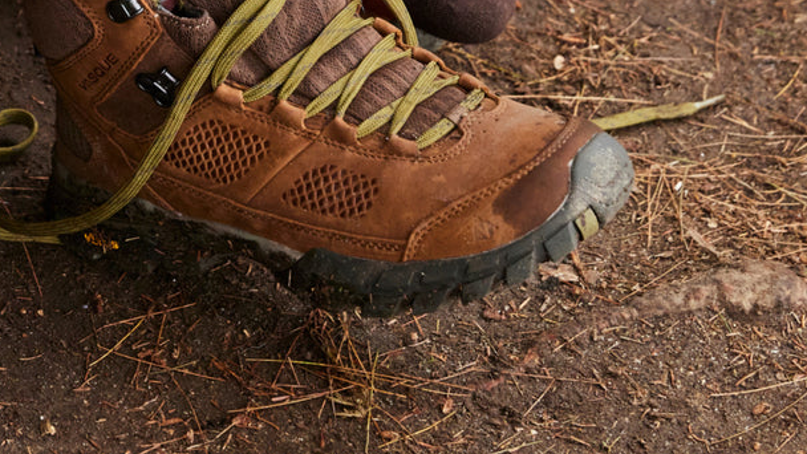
- Is the spot at (597, 55) less than 3m away from where the picture was taken? Return a boolean.
= True
- how about the brown leather hiking boot at (299, 104), is it farther than 0.4m from the camera
Return a boolean.
= True
- Judging from the image, how far is the boot rubber outsole at (400, 279) from the brown leather hiking boot at (299, 104) (metres)? Just the number.
= 0.089
- Which is further off, the spot at (632, 37) or the spot at (759, 422)?
= spot at (632, 37)
- How far would I have to move to get from the spot at (759, 422) to the spot at (540, 404) in a straight line (metres)? Just the number.
= 0.100
- Where along the depth axis is the boot rubber outsole at (400, 279), counting from the camera (metres)? Just the number.
= 0.917
